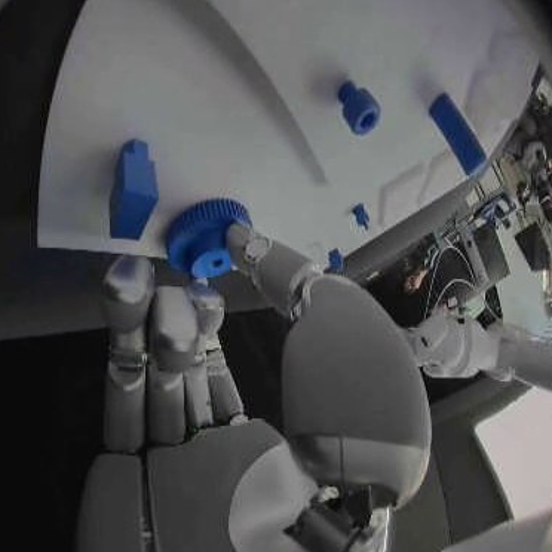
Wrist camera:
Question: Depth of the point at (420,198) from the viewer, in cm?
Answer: Roughly 24.1 centimetres.

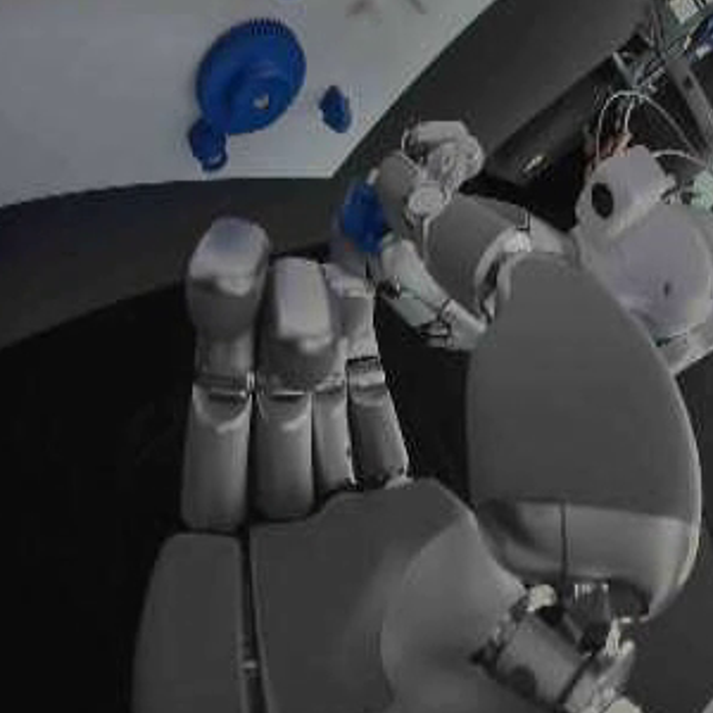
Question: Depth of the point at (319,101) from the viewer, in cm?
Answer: Roughly 19.7 centimetres.

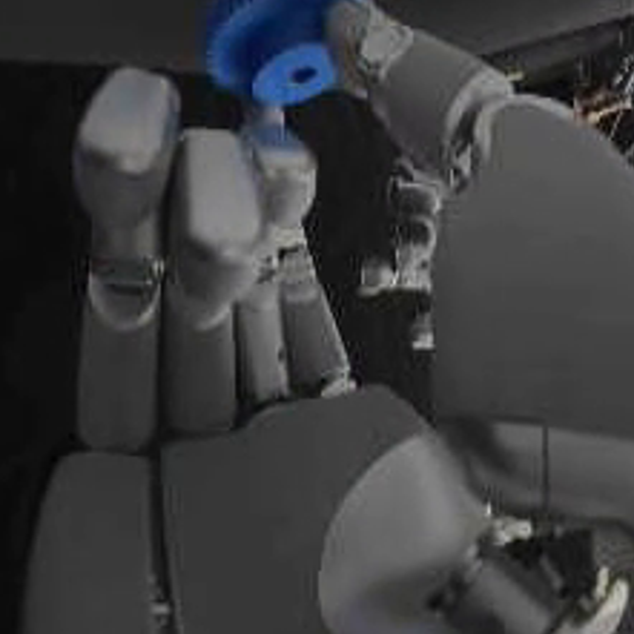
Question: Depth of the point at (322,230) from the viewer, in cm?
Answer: Roughly 107.4 centimetres.

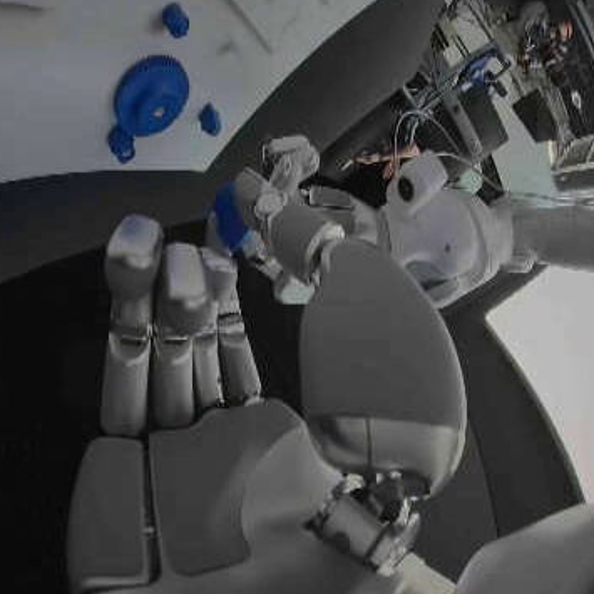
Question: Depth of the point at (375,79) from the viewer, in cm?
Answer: Roughly 36.5 centimetres.

